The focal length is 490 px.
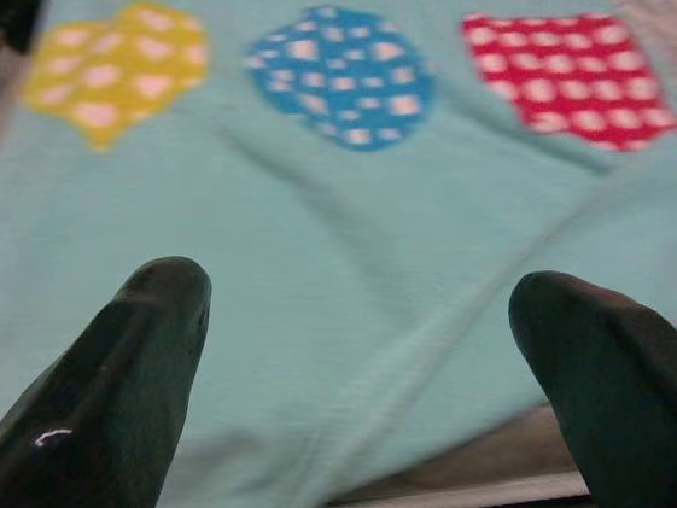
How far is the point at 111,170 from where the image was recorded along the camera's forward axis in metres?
0.257

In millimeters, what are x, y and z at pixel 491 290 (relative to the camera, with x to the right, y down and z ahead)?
(76, 18, 244)

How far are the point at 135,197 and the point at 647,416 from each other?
0.242m

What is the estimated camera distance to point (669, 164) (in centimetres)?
32.1

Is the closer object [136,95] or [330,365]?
[330,365]

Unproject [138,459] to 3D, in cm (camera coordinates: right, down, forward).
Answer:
(-2.9, 2.9, 6.9)

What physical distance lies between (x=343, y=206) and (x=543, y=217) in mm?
113

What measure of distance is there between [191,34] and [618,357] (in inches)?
12.92

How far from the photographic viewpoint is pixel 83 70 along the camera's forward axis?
29.0cm

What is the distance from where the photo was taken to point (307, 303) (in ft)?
0.765

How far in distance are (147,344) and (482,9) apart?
0.413 meters

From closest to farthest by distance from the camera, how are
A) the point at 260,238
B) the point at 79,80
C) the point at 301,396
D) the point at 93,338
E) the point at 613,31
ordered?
the point at 93,338, the point at 301,396, the point at 260,238, the point at 79,80, the point at 613,31

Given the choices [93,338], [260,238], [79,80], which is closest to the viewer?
[93,338]

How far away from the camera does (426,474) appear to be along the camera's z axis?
0.770ft

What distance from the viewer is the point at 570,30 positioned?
15.56 inches

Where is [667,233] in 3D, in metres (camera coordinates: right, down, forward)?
(0.191, -0.012, 0.286)

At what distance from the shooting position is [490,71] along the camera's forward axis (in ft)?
1.156

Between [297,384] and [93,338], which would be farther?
[297,384]

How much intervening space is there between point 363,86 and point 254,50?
7.7 centimetres

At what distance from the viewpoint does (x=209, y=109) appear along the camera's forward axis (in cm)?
28.9

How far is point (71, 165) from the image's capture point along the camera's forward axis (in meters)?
0.255

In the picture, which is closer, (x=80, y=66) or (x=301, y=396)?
(x=301, y=396)

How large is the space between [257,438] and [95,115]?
0.658ft
